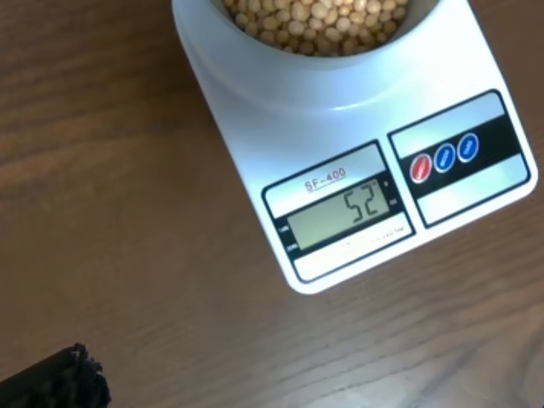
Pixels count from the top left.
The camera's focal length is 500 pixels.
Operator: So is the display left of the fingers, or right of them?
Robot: Pretty sure it's right.
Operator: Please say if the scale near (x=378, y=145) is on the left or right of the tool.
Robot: That's right.
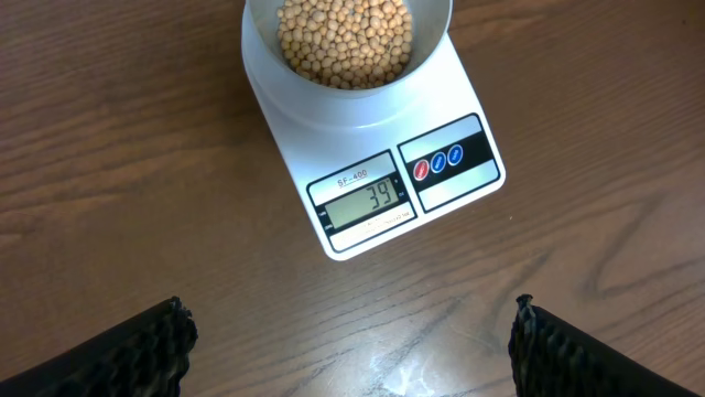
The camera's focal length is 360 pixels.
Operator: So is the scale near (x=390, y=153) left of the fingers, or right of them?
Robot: Pretty sure it's right.
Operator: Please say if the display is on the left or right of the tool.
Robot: That's right.
